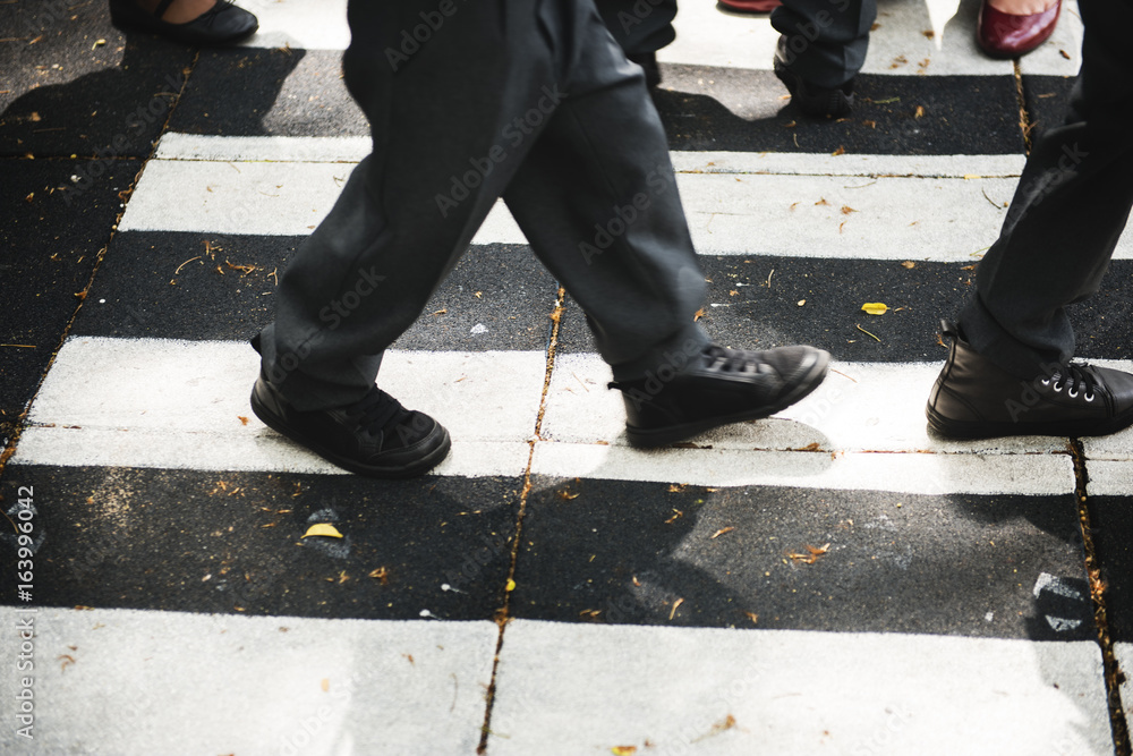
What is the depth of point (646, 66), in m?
3.779
